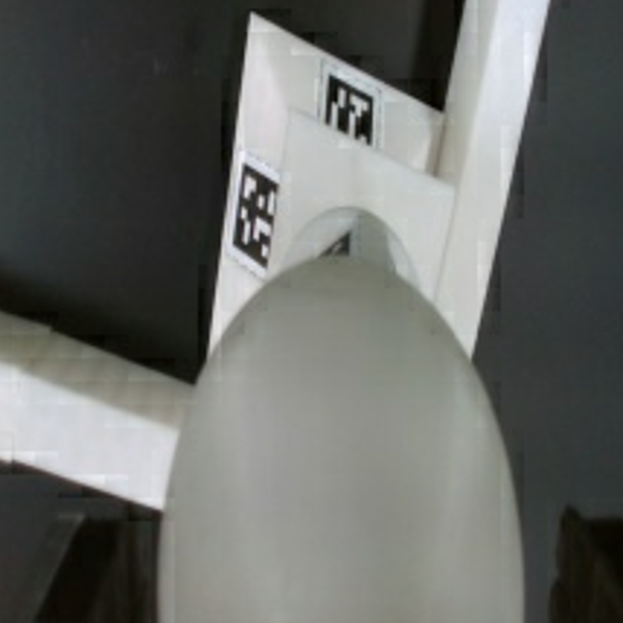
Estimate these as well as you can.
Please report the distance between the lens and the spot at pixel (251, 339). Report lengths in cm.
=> 7.2
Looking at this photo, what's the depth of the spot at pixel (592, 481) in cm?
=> 24.7
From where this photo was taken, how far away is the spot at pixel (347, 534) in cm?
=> 6.4
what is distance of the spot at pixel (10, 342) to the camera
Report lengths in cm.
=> 18.5
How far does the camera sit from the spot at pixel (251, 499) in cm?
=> 6.6
